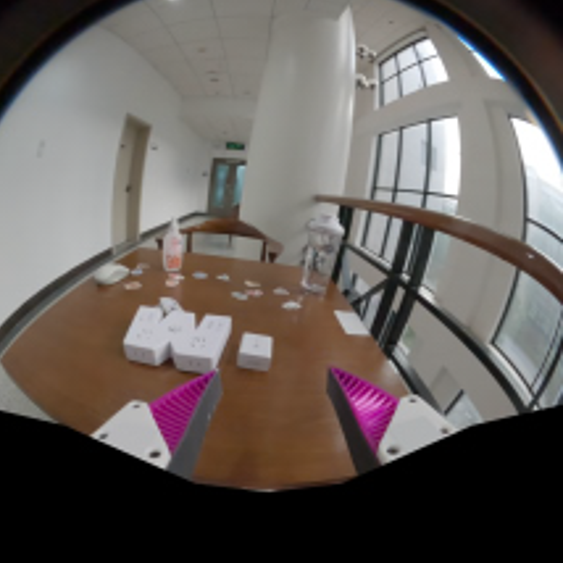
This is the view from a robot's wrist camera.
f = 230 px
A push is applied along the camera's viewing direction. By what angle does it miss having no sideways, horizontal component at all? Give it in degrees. 70
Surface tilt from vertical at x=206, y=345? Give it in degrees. 89
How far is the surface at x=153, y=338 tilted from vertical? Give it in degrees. 89
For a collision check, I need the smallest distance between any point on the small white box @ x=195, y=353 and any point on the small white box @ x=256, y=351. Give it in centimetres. 1.9
